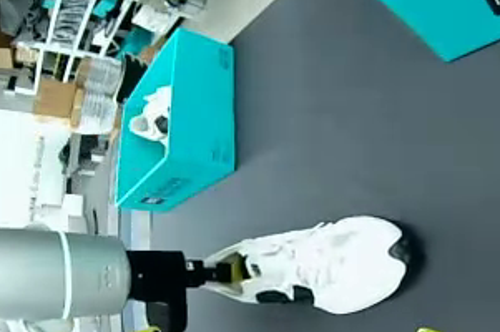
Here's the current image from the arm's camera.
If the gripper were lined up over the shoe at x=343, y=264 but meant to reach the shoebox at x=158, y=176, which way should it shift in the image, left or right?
left
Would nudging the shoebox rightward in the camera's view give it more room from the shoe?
no
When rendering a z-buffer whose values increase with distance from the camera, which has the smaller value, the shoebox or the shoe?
the shoe
